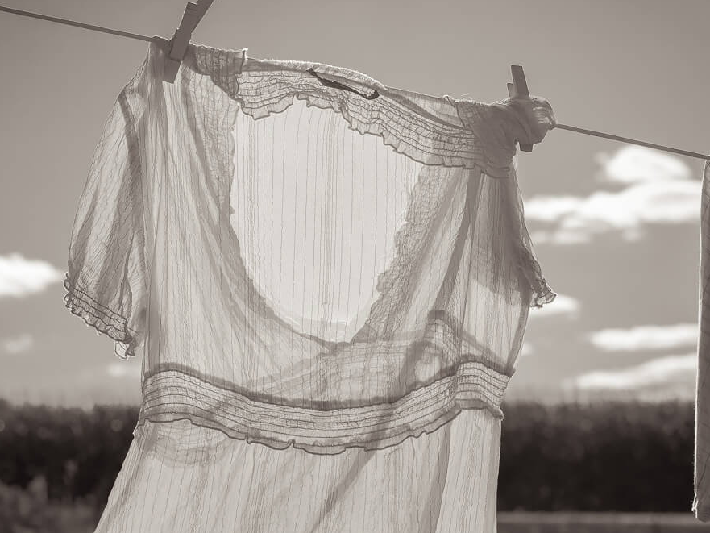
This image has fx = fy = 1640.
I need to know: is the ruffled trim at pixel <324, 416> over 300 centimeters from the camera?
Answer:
no
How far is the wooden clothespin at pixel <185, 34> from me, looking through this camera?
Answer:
138 centimeters
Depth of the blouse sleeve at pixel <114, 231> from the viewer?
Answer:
139 centimeters
